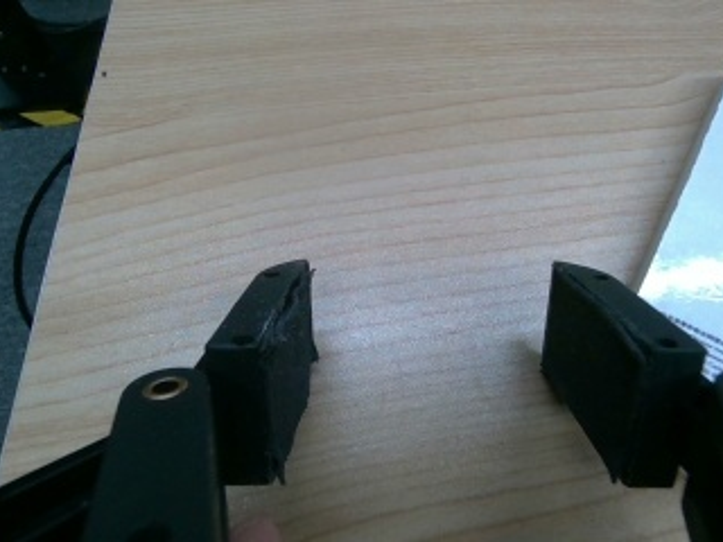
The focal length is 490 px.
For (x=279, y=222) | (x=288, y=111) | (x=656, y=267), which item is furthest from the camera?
(x=288, y=111)

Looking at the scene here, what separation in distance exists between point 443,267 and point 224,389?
2.71 inches

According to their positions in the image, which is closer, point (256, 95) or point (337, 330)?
point (337, 330)

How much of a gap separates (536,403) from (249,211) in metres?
0.087

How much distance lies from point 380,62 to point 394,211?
6.3cm

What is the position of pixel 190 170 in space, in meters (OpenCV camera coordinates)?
(-0.049, -0.029, 0.143)

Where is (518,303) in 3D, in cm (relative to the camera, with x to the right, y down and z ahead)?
(3.8, 0.8, 11.6)

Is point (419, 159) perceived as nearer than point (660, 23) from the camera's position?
Yes

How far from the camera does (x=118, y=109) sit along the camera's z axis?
0.516 feet

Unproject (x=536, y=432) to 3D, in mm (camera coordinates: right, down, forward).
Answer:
(37, 34, 101)

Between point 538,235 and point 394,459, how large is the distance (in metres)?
0.067

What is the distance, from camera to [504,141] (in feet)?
0.469

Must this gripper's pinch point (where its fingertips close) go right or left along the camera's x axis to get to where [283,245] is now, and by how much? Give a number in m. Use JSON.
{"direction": "left", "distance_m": 0.034}

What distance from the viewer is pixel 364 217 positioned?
0.131 meters

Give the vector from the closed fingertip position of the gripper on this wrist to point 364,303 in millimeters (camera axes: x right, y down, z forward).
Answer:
(-13, 0, 5)

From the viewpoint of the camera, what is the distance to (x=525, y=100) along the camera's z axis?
0.151m

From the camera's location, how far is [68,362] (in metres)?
0.114

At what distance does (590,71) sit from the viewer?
0.516ft

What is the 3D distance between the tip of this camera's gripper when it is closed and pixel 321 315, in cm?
2.4

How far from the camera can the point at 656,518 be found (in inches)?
3.60

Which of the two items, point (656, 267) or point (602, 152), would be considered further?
point (602, 152)

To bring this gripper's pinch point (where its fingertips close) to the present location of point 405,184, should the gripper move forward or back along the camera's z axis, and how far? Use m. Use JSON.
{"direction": "forward", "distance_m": 0.023}

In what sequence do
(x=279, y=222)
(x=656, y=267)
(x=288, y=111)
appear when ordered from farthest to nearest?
1. (x=288, y=111)
2. (x=279, y=222)
3. (x=656, y=267)

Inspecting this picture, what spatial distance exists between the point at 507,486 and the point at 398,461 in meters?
0.022

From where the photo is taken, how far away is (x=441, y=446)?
0.330 ft

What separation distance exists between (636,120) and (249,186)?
11.7cm

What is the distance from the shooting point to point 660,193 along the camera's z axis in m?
0.131
